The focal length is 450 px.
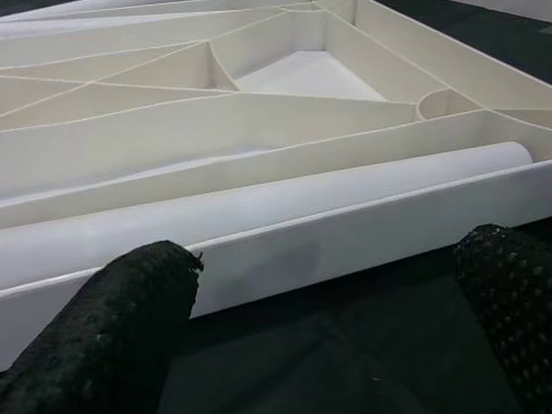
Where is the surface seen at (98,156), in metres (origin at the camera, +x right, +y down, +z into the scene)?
(-0.086, -0.025, 0.218)

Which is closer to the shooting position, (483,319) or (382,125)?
(483,319)

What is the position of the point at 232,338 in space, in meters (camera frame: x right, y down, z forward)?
(-0.016, 0.048, 0.162)

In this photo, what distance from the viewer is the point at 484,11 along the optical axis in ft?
1.653

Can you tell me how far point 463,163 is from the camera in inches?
7.03

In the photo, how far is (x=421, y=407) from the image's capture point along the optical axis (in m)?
0.138

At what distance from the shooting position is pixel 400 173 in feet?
0.567

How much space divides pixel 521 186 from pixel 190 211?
0.127 m

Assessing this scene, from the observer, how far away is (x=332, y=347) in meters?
0.158

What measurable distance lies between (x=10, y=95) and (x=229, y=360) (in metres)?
0.225

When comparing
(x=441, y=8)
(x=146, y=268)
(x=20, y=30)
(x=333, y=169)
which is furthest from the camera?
(x=441, y=8)

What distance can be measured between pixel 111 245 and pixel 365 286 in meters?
0.097

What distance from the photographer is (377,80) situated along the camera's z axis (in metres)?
0.327

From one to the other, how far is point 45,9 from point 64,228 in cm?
30.4

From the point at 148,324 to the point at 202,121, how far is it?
0.570 ft

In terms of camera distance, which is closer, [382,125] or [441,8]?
[382,125]

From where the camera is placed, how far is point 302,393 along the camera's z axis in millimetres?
144

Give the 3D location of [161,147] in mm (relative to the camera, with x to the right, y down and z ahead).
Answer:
(-58, -30, 228)

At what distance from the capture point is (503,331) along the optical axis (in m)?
0.080

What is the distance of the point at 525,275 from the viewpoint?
7.5 centimetres

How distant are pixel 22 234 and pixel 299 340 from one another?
0.100m

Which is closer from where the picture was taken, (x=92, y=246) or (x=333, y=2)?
(x=92, y=246)

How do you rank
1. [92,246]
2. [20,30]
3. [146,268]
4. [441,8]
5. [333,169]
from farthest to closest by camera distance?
[441,8] > [20,30] > [333,169] > [92,246] > [146,268]
